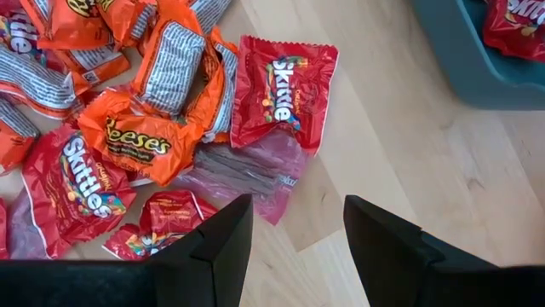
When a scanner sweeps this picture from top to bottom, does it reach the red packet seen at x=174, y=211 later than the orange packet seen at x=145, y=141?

yes

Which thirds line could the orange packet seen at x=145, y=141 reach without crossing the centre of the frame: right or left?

left

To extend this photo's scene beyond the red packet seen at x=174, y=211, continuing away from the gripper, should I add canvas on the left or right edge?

left

